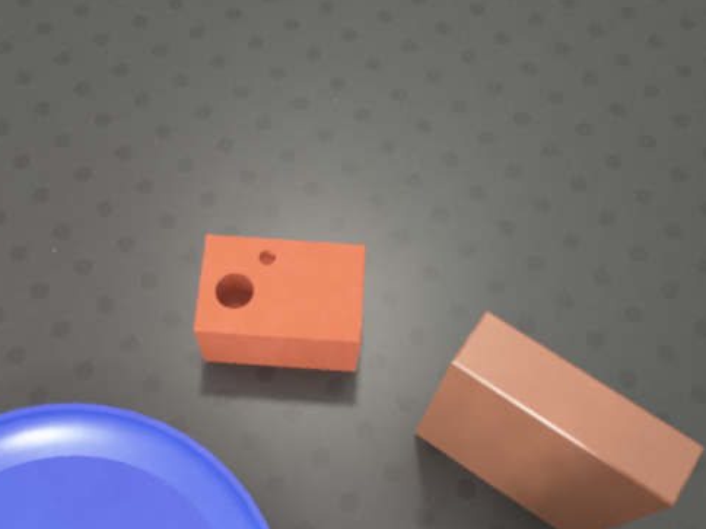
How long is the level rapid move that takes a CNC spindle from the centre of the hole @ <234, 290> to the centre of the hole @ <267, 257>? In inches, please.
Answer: 0.8 inches
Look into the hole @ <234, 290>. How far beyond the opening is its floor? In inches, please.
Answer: 0.7 inches
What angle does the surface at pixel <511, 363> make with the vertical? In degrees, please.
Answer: 90 deg
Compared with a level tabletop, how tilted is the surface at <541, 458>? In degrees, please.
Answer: 90 deg
